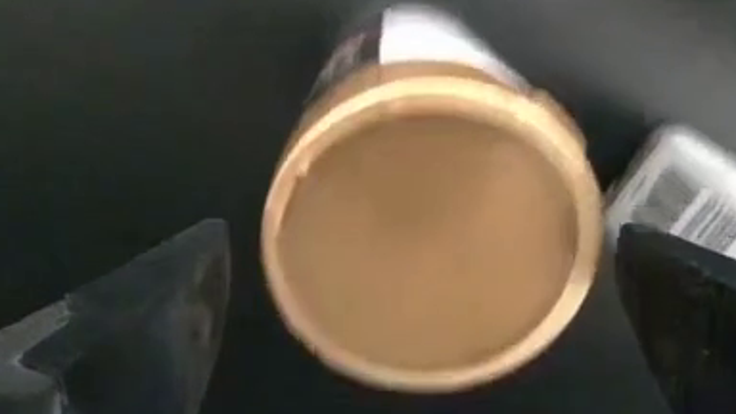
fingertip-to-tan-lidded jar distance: 0.6 cm
